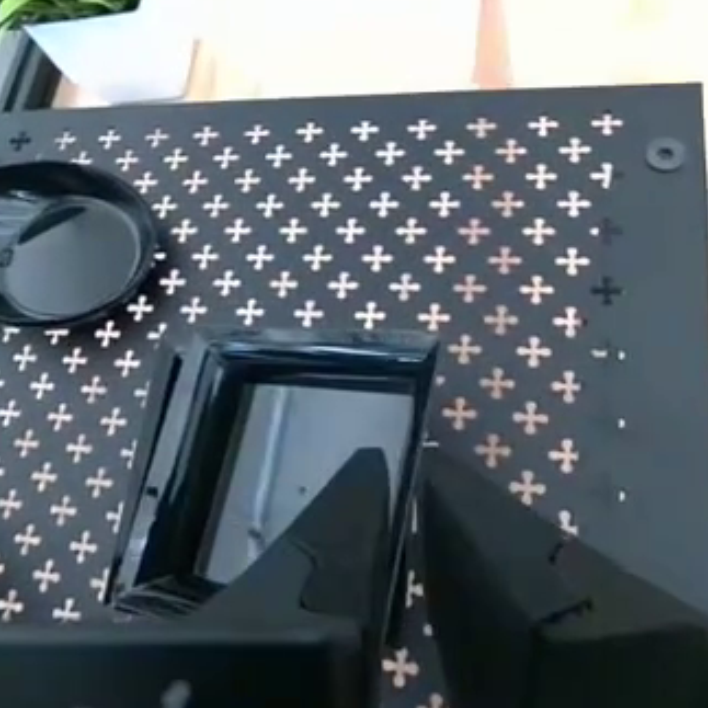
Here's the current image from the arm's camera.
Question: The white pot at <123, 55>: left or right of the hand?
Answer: Left, that's it.

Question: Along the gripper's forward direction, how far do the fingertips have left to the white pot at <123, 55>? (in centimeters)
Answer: 30.2 centimeters more.

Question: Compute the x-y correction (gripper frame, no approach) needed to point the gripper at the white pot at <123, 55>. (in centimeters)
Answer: Move the gripper 12.4 centimeters to the left and 8.0 centimeters up.

